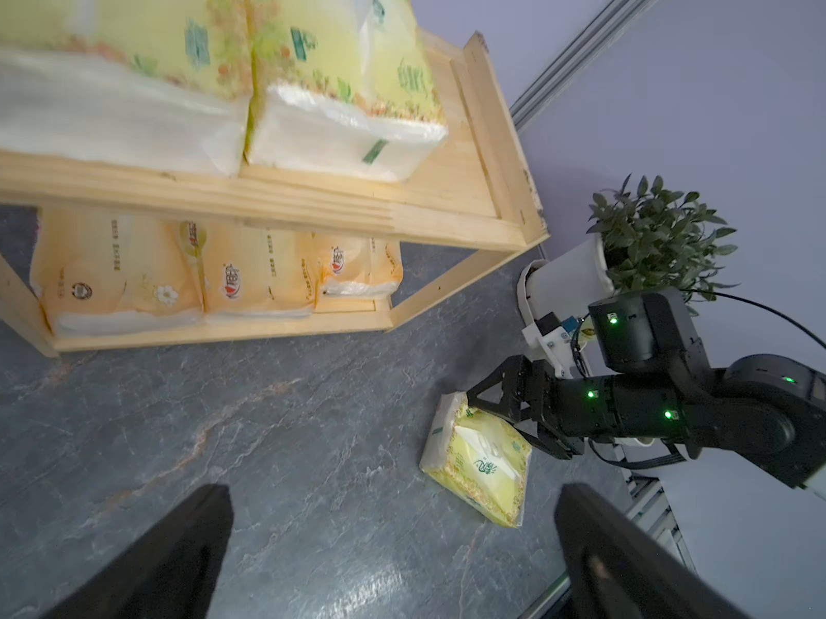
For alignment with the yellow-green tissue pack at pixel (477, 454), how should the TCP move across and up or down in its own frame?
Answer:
right: 10.2 cm, down: 22.7 cm
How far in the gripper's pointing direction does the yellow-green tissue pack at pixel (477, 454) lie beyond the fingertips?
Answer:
21.4 cm
